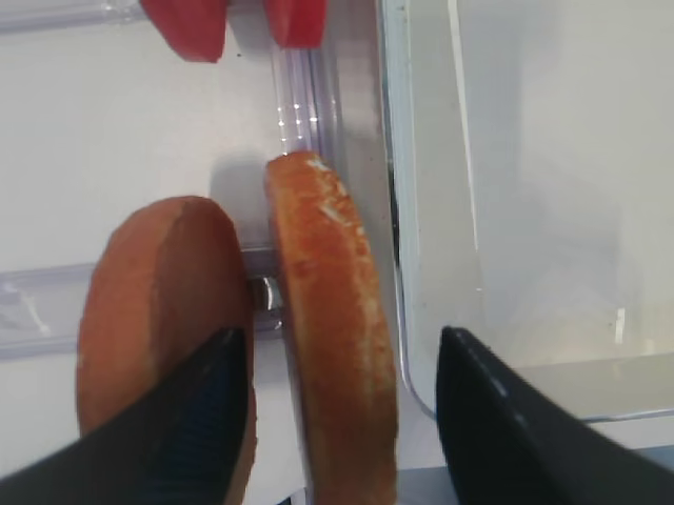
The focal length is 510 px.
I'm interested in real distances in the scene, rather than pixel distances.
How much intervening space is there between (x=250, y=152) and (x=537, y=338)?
13.2 cm

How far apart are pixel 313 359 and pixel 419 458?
0.489ft

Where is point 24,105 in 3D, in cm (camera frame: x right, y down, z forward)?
(-10.8, -4.2, 17.9)

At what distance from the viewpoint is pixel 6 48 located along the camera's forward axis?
0.17 m

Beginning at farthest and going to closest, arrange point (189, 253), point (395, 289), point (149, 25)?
point (395, 289), point (149, 25), point (189, 253)

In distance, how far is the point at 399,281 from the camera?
195 mm

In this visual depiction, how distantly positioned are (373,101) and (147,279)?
0.339ft

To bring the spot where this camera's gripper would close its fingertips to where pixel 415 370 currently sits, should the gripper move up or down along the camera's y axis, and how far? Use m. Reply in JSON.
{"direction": "down", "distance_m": 0.028}

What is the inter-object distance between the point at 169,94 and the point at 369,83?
0.225 feet

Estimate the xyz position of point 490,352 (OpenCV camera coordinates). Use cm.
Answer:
(3.0, 2.5, 10.3)

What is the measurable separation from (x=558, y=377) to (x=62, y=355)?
0.20 metres

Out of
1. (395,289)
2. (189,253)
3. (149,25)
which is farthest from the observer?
(395,289)

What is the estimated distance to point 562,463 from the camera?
2.62 inches

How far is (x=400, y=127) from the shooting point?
0.18m

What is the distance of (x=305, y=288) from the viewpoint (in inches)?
3.85

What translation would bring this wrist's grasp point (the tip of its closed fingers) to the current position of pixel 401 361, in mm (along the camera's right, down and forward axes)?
(24, 24, 82)

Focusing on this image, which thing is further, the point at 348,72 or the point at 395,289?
the point at 395,289

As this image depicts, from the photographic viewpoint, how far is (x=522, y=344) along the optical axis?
205 millimetres

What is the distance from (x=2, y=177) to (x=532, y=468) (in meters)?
0.19

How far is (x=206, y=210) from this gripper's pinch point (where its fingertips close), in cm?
5.3

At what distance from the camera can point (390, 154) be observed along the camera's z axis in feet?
0.60

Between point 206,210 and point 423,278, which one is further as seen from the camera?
point 423,278

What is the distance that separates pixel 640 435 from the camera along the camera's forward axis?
214 millimetres

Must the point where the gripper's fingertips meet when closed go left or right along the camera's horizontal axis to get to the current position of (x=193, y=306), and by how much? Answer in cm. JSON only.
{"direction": "left", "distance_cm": 3.5}

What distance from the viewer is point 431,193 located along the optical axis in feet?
0.61

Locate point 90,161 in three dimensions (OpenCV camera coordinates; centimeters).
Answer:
(-8.8, -2.4, 18.4)

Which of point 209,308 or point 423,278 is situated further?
point 423,278
